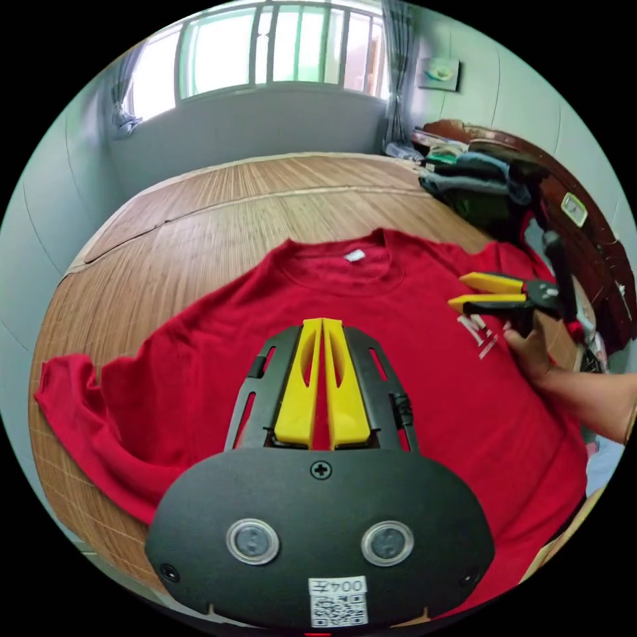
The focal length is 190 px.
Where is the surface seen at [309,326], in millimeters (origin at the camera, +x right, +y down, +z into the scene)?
(-7, 1, 118)

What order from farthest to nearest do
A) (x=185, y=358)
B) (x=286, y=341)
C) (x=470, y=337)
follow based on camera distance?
(x=470, y=337) > (x=185, y=358) > (x=286, y=341)

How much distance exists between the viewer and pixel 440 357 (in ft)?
0.668

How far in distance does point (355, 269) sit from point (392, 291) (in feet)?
0.218

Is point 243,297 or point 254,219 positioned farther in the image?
point 254,219

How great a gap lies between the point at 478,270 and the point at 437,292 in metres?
0.175

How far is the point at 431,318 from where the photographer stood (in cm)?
23.8

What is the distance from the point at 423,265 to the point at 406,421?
1.046 feet

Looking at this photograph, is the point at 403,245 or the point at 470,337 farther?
the point at 403,245

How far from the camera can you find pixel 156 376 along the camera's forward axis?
16.4 centimetres

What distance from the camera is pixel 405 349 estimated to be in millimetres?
208

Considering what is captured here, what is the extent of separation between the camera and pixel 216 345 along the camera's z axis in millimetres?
196

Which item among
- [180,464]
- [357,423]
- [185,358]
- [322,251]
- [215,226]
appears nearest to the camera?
[357,423]

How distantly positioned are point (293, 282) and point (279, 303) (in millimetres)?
40

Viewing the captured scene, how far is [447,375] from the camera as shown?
0.624ft

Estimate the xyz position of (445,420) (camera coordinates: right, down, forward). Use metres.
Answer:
(0.136, 0.103, 0.159)

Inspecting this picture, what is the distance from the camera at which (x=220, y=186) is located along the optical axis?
529 mm

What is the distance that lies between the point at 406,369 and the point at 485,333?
173 mm

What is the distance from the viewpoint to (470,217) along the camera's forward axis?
1.532 ft

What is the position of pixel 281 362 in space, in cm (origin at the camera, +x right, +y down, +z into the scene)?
(-1.9, 1.8, 8.9)

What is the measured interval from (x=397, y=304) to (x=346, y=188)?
491mm

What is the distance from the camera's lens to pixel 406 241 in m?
0.326
